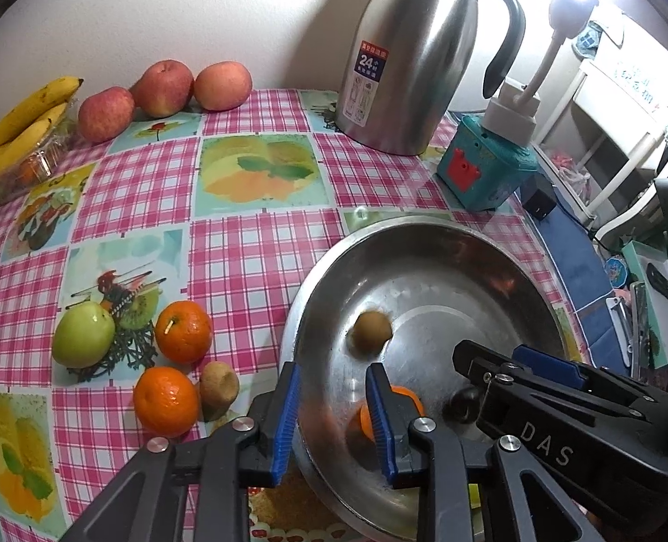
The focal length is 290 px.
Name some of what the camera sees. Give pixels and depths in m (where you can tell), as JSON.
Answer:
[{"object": "green apple", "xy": [84, 335], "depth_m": 0.121}, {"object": "bench", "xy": [250, 255], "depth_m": 0.205}, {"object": "teal box", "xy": [484, 171], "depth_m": 0.244}, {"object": "blurred brown kiwi", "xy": [372, 332], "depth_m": 0.177}, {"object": "steel thermos jug", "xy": [410, 59], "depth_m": 0.217}, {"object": "orange", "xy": [368, 423]}]

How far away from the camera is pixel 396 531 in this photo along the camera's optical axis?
0.10m

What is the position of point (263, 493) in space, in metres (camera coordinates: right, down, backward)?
(-0.041, 0.129, -0.126)

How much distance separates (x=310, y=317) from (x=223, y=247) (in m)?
0.09

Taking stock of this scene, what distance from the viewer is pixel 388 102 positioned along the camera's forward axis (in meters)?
0.26

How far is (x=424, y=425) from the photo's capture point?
72mm

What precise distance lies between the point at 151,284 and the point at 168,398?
95 mm

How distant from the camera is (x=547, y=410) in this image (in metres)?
0.06

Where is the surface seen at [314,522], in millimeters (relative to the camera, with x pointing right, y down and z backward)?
(-11, 148, -121)

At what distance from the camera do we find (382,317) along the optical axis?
182 mm

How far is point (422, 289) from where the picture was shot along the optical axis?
0.22 metres

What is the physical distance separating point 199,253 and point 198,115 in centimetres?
22.0

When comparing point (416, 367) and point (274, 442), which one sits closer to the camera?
point (274, 442)

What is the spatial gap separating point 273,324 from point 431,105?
27.3 centimetres

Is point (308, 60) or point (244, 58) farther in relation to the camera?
point (308, 60)

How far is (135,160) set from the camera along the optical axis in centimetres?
23.5

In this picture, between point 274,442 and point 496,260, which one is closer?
point 274,442

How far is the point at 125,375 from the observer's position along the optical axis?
14.2cm
